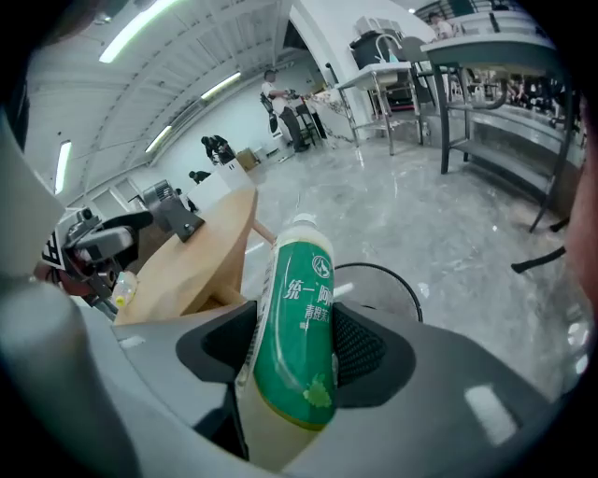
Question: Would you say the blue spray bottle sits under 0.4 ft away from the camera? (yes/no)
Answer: Blue spray bottle not visible

Question: What's the range from the camera to the surface at (299, 148) in feet?
Answer: 8.6 ft

Question: Point to the green label.
Answer: (297, 321)

